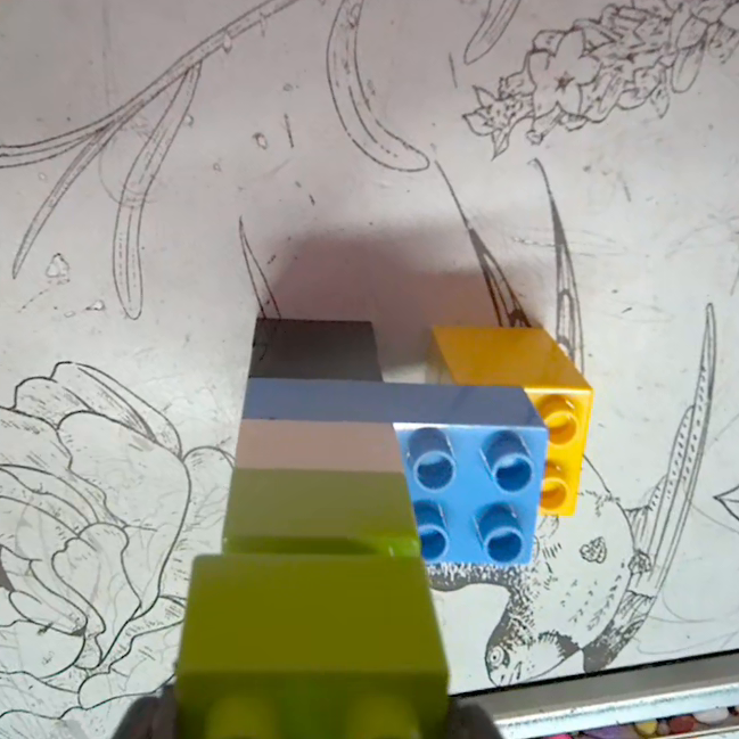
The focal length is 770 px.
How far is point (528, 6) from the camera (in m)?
0.187
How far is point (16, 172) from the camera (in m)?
0.200
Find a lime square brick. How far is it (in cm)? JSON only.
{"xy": [313, 654], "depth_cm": 8.8}
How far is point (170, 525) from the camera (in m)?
0.231
